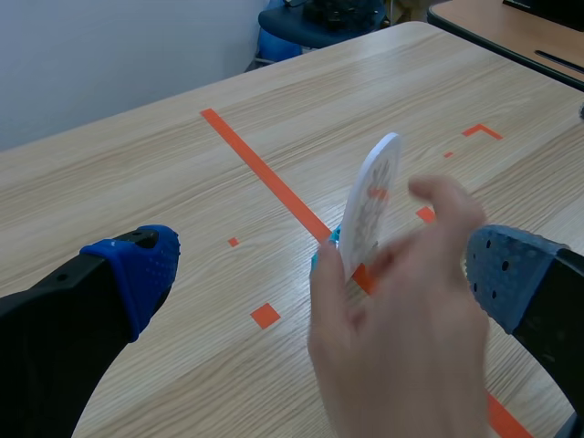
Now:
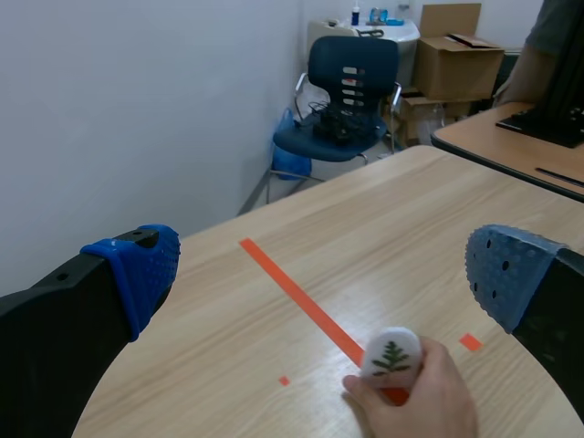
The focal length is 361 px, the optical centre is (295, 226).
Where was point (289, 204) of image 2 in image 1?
[259, 76]
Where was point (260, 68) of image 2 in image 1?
out of view
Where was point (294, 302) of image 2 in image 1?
[252, 171]
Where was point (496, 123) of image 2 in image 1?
[504, 1]
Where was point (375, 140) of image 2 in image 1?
[371, 26]
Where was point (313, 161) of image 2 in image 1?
[303, 49]
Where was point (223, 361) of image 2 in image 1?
[173, 223]
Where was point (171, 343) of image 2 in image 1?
[121, 205]
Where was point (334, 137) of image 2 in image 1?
[326, 20]
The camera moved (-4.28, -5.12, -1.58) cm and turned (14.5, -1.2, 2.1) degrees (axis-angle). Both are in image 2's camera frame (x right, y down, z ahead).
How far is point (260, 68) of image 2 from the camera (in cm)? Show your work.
Match in image 1: out of view, so can't triangulate
Depth ≈ 156.0 cm
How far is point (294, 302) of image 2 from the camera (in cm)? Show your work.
Match in image 1: (252, 171)
Lens distortion: small
Without the rotation = (252, 171) rotated by (-14.5, 1.2, -2.1) degrees = (260, 264)
Shift in y = 264 − 302 = -38 px
Pixels from centre = 264 − 226 = 38 px
Depth = (focal length × move down − pixels from centre × move ahead) ÷ shift = (361 × (-5.12) − 38 × (-1.58)) ÷ (-38) = (-1848.32 − (-60.04)) ÷ (-38) = -1788.28 ÷ (-38) = 47.1 cm
